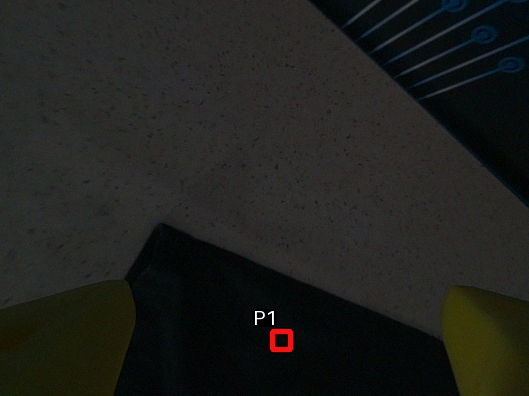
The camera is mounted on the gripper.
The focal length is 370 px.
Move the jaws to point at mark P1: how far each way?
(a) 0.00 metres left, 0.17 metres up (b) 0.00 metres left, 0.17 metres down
(b) 0.00 metres left, 0.17 metres down

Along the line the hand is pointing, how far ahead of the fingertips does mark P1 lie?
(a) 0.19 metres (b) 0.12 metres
(b) 0.12 metres

